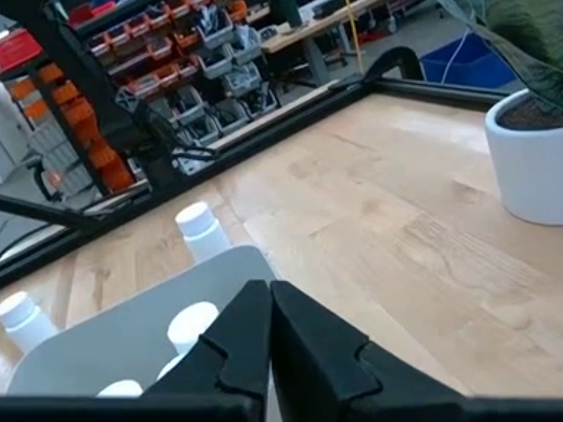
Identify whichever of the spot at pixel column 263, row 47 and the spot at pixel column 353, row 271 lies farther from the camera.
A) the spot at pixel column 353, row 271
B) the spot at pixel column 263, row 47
B
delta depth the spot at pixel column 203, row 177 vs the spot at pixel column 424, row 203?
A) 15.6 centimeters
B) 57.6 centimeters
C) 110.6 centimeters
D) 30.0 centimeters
D
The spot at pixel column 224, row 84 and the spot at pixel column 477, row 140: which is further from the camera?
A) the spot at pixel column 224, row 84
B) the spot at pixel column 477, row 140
A
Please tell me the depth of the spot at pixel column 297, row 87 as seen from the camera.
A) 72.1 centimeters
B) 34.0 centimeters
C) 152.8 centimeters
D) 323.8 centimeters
D
